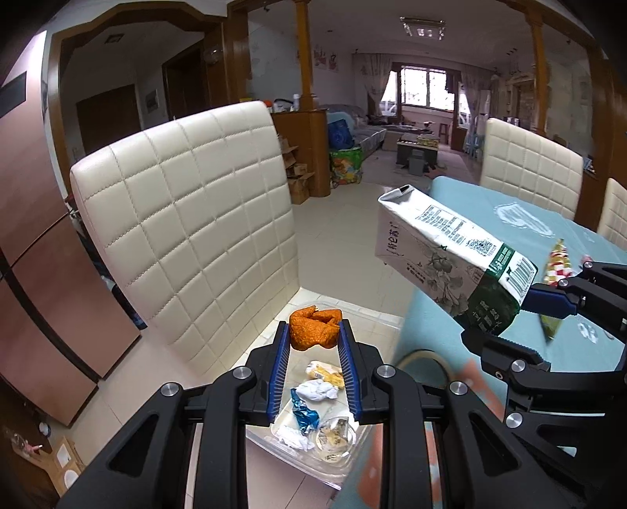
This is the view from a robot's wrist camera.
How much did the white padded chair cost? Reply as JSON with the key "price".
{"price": "can't tell from the photo"}

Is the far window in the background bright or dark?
Bright

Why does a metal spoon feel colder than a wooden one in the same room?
Metal conducts heat away from your hand faster than wood does.

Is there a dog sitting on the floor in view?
No

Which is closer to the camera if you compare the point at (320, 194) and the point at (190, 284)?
Out of the point at (320, 194) and the point at (190, 284), closest to the camera is the point at (190, 284).

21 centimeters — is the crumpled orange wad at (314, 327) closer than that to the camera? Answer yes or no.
yes

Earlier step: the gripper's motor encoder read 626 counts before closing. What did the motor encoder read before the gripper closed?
626 counts

